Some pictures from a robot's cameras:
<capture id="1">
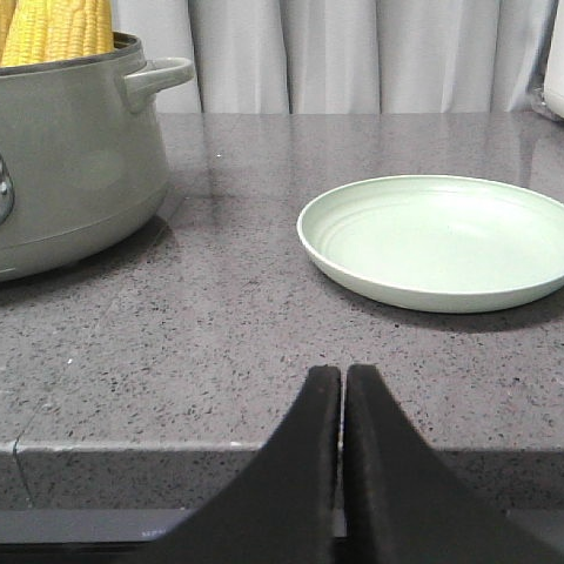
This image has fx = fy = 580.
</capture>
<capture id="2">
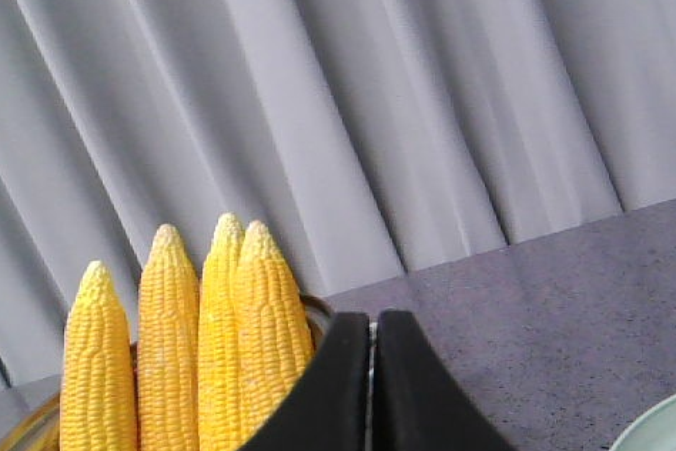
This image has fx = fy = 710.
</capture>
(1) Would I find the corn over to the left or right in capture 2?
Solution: Left.
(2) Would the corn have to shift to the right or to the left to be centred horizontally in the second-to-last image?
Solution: Right.
